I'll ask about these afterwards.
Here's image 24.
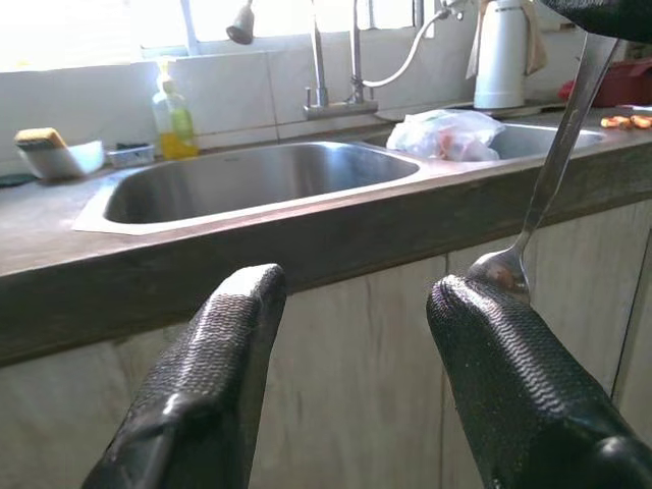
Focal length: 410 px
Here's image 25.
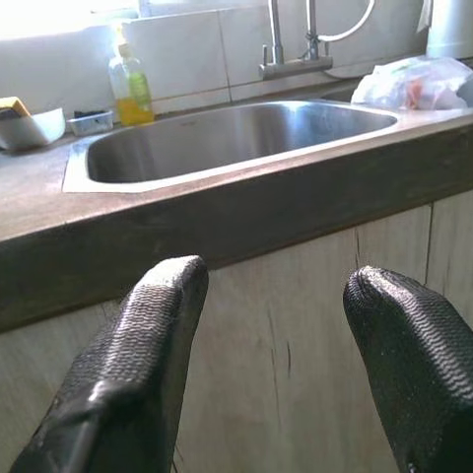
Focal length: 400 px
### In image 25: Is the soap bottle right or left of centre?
Left.

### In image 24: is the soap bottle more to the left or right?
Left.

